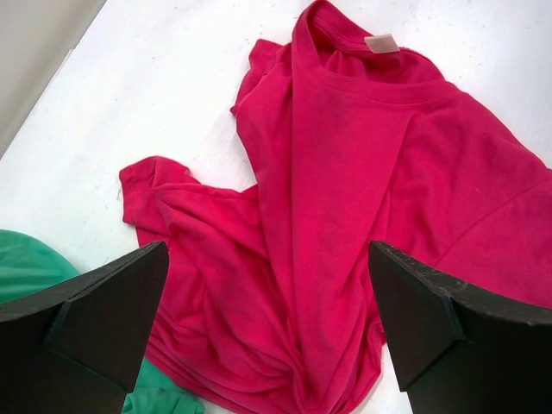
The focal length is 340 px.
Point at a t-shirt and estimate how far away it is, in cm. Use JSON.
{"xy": [368, 148], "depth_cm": 30.7}
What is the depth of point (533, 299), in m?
0.234
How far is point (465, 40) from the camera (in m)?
0.335
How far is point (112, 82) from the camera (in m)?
0.474
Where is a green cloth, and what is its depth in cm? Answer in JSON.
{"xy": [31, 267], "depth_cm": 33.7}
